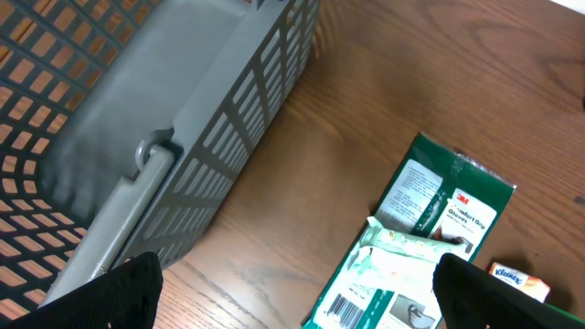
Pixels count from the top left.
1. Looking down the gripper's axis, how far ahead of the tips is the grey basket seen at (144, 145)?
about 0.053 meters
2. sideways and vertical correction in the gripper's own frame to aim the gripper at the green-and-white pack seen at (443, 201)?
right 0.191 meters; down 0.137 meters
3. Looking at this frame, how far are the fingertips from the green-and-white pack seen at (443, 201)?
about 0.343 meters
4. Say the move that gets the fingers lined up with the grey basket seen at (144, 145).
left 0.067 meters; up 0.021 meters
